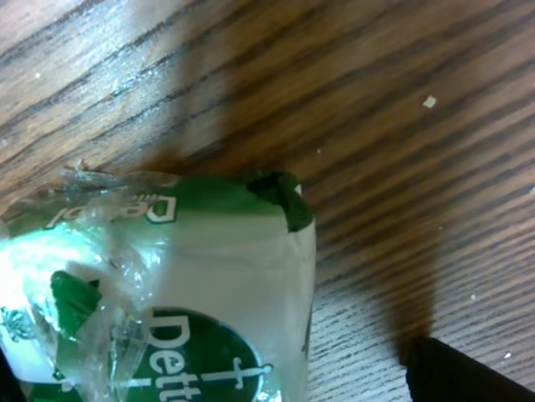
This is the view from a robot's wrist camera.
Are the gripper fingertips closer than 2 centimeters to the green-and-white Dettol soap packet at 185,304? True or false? False.
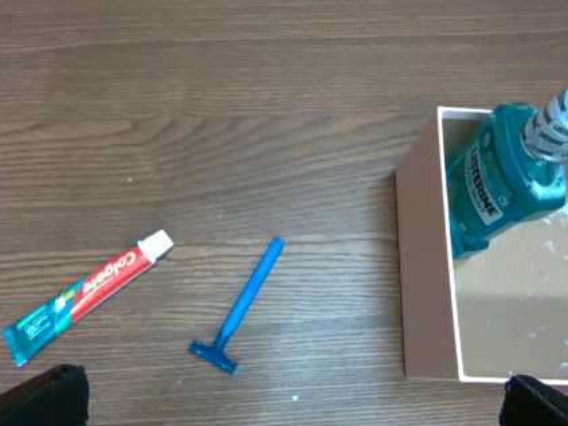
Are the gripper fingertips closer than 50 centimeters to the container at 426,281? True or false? True.
